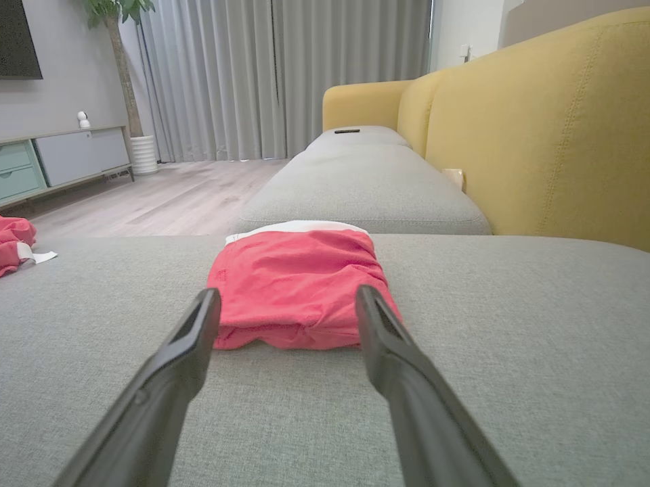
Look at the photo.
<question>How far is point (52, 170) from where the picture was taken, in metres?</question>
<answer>2.09</answer>
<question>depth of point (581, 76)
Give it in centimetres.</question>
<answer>56</answer>
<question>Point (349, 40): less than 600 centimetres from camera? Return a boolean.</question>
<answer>true</answer>
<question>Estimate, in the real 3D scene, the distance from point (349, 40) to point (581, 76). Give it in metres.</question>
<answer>3.45</answer>
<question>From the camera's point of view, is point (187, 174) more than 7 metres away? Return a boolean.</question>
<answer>false</answer>
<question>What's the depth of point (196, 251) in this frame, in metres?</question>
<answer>0.44</answer>
